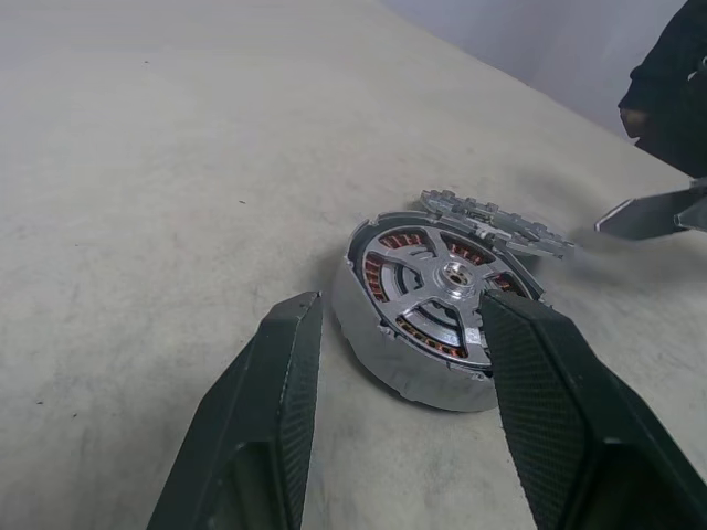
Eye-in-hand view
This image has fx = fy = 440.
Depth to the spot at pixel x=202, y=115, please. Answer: 257 millimeters.
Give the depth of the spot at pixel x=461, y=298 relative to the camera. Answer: 161 millimeters.
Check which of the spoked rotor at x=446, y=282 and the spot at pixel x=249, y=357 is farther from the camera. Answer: The spoked rotor at x=446, y=282.
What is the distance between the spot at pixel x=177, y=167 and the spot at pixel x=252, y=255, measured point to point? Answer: 68 millimeters.
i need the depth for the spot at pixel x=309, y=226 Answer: 207 millimeters.
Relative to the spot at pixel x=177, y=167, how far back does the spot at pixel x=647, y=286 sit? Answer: 51 millimeters.
